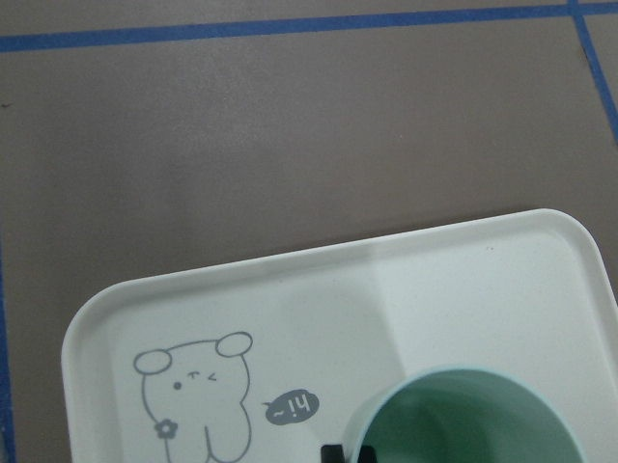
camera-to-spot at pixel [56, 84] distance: 0.253 metres
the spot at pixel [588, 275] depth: 0.284 metres
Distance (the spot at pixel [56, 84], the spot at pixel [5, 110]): 0.030 metres
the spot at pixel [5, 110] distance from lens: 0.245 metres
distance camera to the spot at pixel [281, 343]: 0.241 metres
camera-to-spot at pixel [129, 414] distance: 0.220 metres
